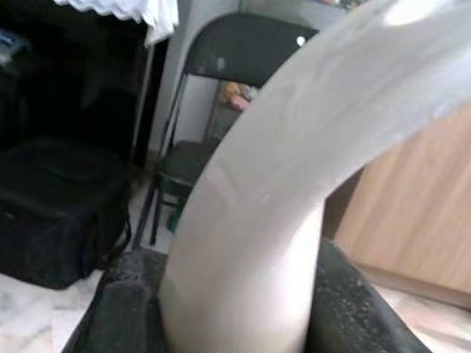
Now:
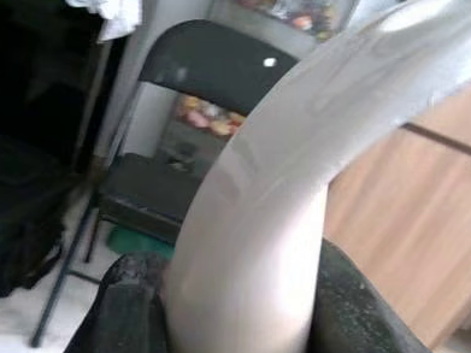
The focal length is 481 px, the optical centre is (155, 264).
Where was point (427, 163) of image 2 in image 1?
[466, 113]
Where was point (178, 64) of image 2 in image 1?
[217, 55]
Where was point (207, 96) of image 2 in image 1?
[247, 81]
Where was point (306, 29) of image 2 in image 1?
[335, 3]
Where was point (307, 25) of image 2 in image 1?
[336, 0]
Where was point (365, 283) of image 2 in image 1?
on the gripper
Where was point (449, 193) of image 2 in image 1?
out of view
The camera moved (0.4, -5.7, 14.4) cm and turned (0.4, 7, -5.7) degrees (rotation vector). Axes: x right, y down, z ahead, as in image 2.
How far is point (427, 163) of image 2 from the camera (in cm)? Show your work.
In image 1: (466, 113)
Lens distortion: small
With the camera's turn undone = (466, 113) rotated by (-0.4, -7, 5.7) degrees = (400, 153)
Parallax in x = 400 − 427 = -27 px
Pixels from centre = 400 − 155 = 245 px
Depth = (focal length × move right − pixels from centre × move ahead) / parallax = (481 × 0.4 − 245 × 14.4) / (-27) = (192.4 − 3528) / (-27) = -3335.6 / (-27) = 123.5 cm
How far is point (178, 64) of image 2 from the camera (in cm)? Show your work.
In image 1: (217, 55)
Lens distortion: small
With the camera's turn undone = (217, 55) rotated by (-0.4, -7, 5.7) degrees = (178, 65)
Parallax in y = 65 − 64 = 1 px, too small to triangulate
Depth by eye ≈ 104.0 cm
